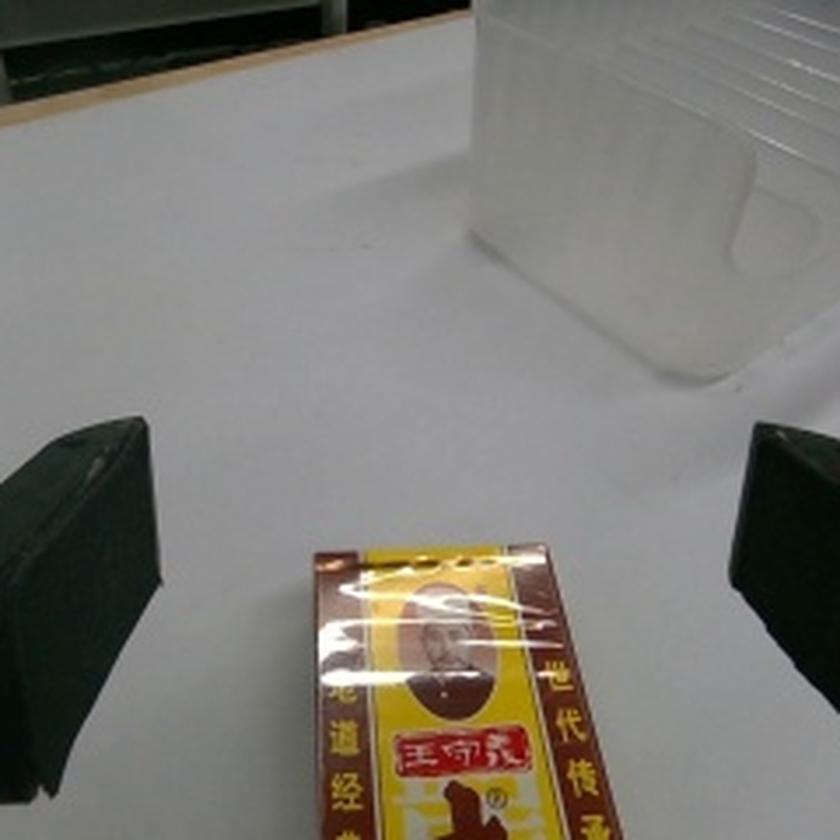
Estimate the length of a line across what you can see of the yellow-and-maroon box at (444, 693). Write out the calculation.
True size ≈ 5.7 cm
Edge pixels: (321, 696), (584, 691)
Apparent size = √((584 − 321)² + (696 − 691)²) = 263 px
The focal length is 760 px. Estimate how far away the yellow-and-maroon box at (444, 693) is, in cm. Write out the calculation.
Distance = focal length × true size ÷ apparent size = 760 × 5.7 ÷ 263 = 16.5 cm
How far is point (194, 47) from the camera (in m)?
1.779
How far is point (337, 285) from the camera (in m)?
0.299
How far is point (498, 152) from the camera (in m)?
0.279
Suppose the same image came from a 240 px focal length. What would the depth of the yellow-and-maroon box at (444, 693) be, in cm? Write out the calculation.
Distance = focal length × true size ÷ apparent size = 240 × 5.7 ÷ 263 = 5.2 cm
